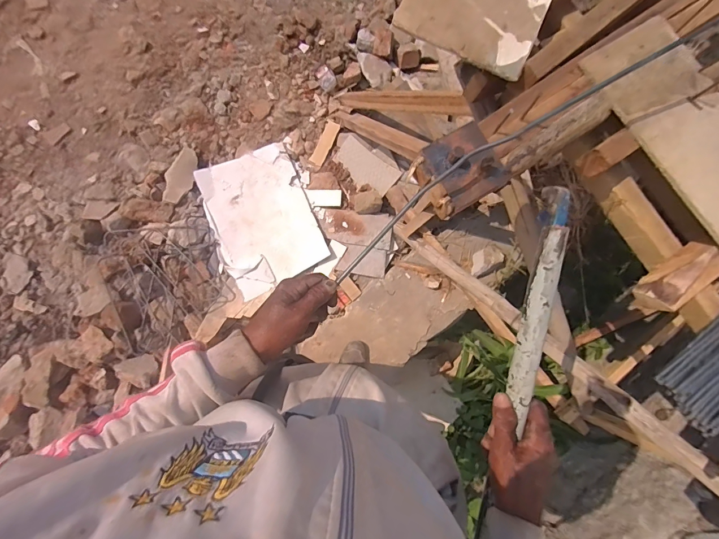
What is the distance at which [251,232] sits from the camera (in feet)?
4.909

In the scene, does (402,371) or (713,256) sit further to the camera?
(402,371)

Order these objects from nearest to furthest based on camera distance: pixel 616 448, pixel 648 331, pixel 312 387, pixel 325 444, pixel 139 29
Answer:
pixel 325 444 < pixel 312 387 < pixel 616 448 < pixel 648 331 < pixel 139 29

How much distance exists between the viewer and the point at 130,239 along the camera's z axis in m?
1.454

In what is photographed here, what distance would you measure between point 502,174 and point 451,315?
1.049 m

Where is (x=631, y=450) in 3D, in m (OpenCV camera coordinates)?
(0.938, 0.624, 1.197)

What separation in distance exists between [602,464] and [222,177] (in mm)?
1840

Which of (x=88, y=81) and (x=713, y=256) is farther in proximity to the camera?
(x=88, y=81)

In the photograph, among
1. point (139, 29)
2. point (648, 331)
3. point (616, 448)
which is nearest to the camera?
point (616, 448)

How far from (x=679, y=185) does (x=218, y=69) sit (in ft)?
5.838

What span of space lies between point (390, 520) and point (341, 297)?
1.249m

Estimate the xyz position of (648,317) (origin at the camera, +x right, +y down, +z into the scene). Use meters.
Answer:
(1.381, 0.228, 1.660)

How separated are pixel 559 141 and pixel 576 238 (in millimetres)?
1287

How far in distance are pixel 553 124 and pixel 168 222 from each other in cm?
147.0

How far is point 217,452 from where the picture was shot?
25.0 cm

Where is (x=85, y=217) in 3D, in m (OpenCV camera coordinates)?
(-1.133, -0.214, 1.435)

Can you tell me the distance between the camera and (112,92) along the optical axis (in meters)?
1.614

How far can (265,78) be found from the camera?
161.9 cm

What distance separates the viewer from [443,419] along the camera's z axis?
1719mm

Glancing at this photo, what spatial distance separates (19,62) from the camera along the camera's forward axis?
5.464 feet

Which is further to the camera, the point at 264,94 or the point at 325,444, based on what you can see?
the point at 264,94

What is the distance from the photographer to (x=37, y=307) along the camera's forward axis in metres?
1.420

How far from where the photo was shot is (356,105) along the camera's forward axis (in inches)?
59.83
